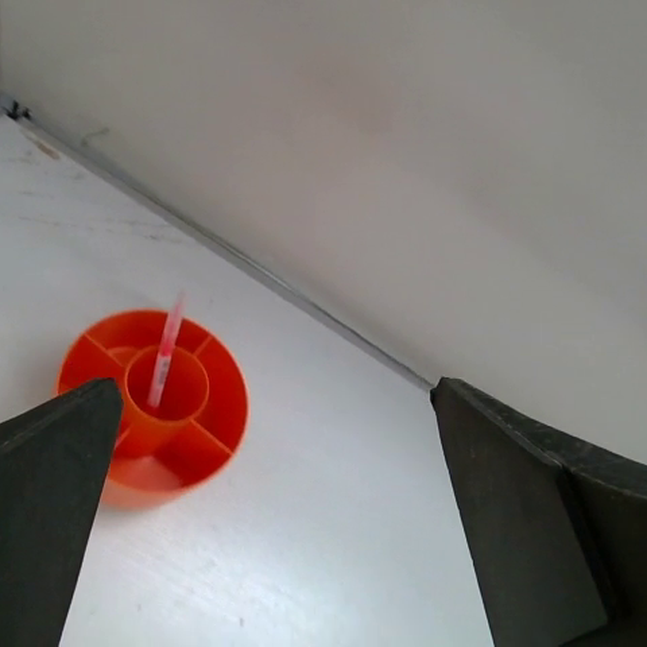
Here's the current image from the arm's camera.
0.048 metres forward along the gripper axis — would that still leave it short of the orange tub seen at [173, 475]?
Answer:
yes
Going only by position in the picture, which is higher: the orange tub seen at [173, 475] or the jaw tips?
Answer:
the jaw tips
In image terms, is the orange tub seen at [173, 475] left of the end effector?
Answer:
yes
